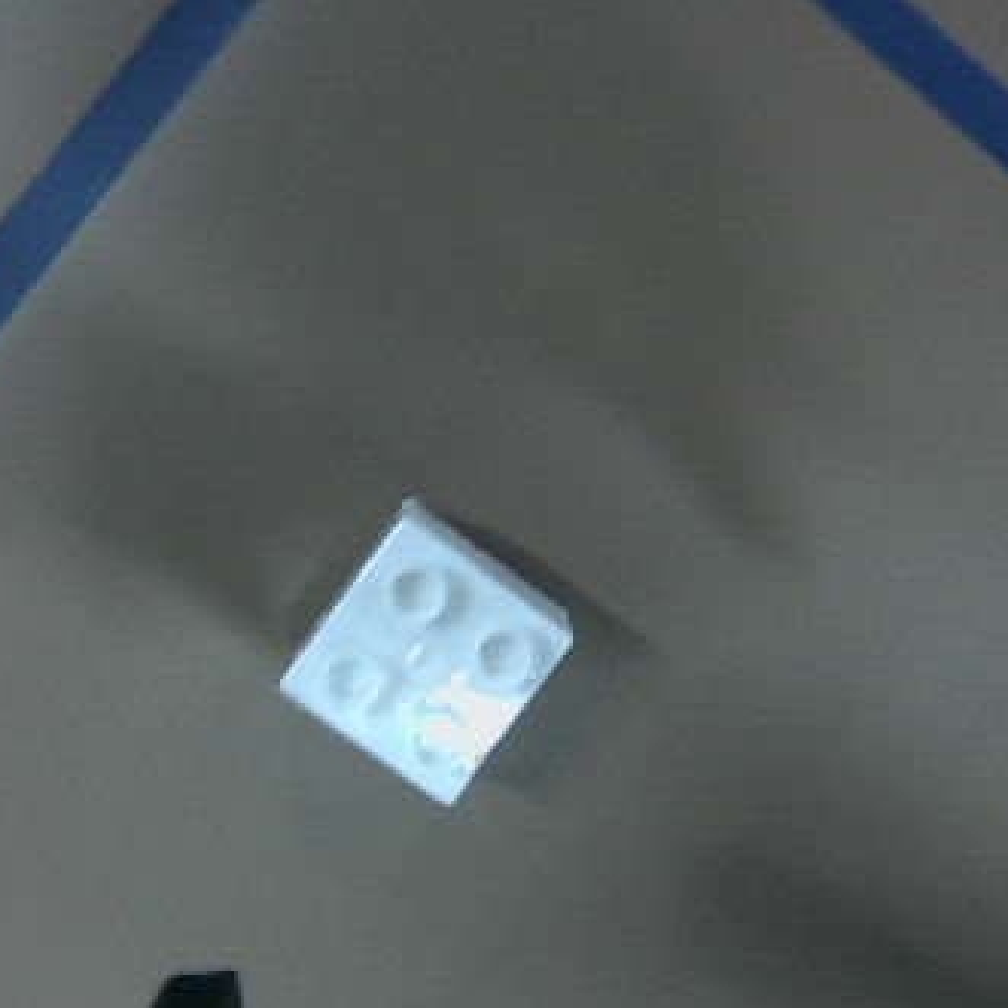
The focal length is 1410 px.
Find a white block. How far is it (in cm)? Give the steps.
Location: (430, 653)
Endpoints: (362, 747), (495, 564)
Apparent size = √((495 − 362)² + (747 − 564)²) = 226 px
Actual size ≈ 3.4 cm
Distance from the camera = focal length × actual size / apparent size = 1410 × 3.4 / 226 = 21.2 cm
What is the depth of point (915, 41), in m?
0.215
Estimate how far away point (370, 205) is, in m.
0.212
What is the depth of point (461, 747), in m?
0.212
